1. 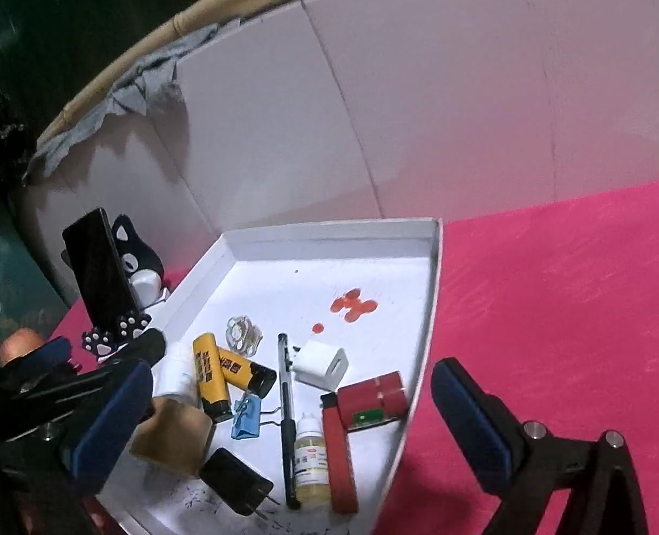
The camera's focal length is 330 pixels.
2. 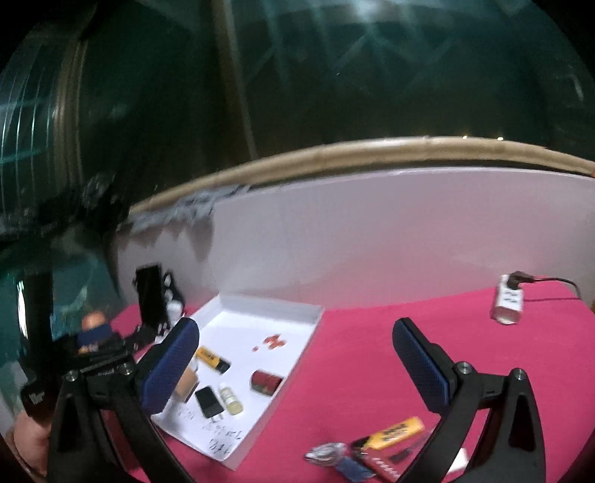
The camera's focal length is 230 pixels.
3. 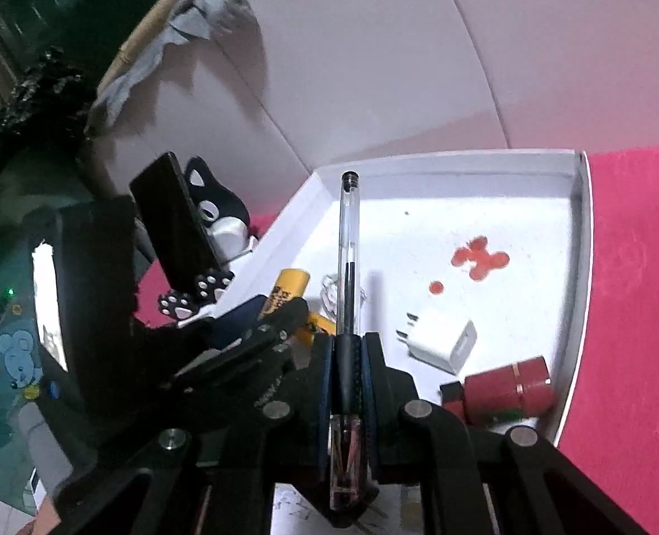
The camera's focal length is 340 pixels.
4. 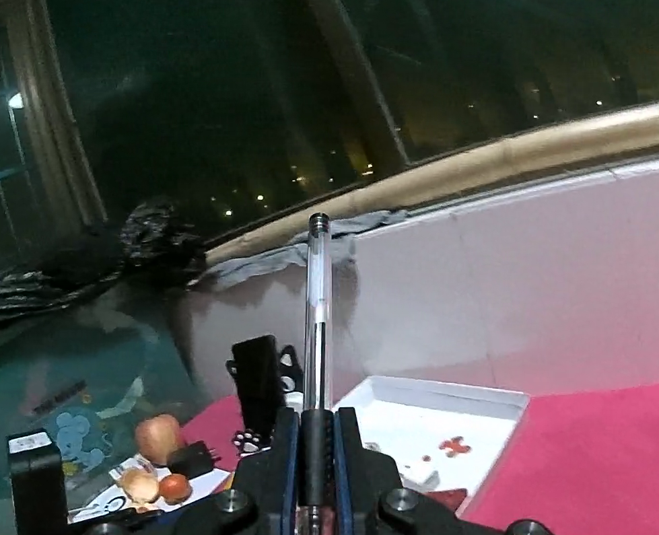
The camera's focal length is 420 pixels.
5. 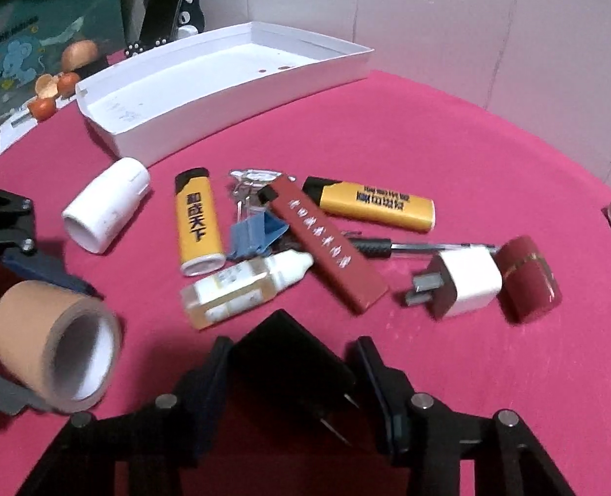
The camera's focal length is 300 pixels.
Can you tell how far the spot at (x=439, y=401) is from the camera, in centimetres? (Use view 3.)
17.1
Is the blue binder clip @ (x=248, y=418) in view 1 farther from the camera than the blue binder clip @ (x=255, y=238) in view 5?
Yes
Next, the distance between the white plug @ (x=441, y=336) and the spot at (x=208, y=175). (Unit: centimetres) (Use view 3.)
27.5
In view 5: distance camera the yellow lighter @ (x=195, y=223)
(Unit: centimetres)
15.3
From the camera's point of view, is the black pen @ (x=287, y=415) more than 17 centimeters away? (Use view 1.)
Yes
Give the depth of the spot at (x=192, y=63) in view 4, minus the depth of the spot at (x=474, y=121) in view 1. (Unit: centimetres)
48.1
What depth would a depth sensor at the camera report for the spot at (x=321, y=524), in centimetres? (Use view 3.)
15.4
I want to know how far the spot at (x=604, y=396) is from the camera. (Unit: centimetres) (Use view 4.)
39.2
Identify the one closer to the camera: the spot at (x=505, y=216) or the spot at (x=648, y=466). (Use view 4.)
spot at (x=648, y=466)
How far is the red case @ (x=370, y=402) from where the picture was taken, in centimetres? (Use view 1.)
18.2
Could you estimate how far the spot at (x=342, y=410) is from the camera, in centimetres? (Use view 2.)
22.5
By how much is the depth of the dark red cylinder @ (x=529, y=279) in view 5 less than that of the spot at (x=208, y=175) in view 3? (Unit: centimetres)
20.9
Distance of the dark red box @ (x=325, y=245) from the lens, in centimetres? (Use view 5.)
13.6
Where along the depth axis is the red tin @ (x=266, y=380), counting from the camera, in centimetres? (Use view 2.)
26.4
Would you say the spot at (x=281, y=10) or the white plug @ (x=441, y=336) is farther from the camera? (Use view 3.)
spot at (x=281, y=10)
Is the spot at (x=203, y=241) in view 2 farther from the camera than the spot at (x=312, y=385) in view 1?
Yes
